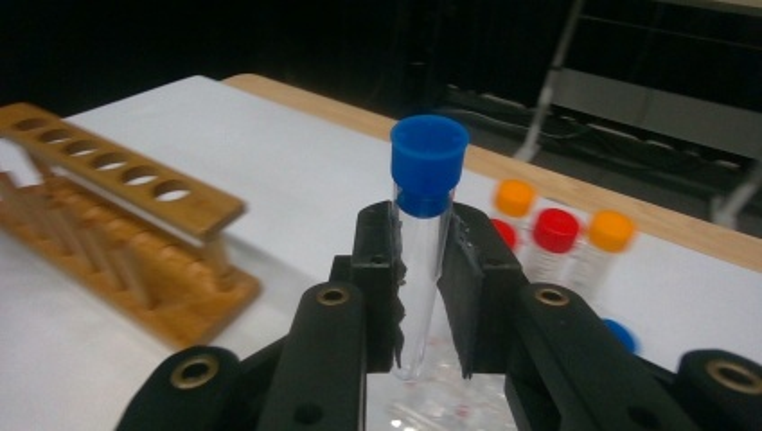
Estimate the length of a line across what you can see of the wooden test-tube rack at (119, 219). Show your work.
Real size ≈ 9.9 cm
Edge pixels: (89, 287), (149, 158)
Size in the image = √((149 - 89)² + (287 - 158)²) = 142 px
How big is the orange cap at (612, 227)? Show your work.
Real size ≈ 2.0 cm
Edge pixels: (602, 249), (619, 213)
Size in the image = √((619 - 602)² + (249 - 213)²) = 40 px
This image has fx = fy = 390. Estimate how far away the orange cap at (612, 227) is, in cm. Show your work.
Distance from the camera = focal length · real size / size in the image = 390 · 2.0 / 40 = 19.5 cm
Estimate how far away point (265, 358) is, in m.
0.064
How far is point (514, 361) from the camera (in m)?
0.075
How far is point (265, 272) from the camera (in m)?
0.306
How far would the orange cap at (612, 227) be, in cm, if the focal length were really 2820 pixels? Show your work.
Distance from the camera = focal length · real size / size in the image = 2820 · 2.0 / 40 = 141.0 cm
